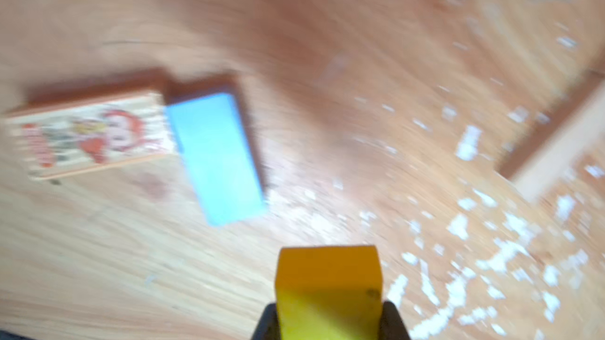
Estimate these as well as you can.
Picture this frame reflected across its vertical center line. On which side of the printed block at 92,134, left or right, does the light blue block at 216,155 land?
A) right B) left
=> B
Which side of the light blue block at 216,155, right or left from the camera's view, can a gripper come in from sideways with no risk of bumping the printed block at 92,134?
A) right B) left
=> A
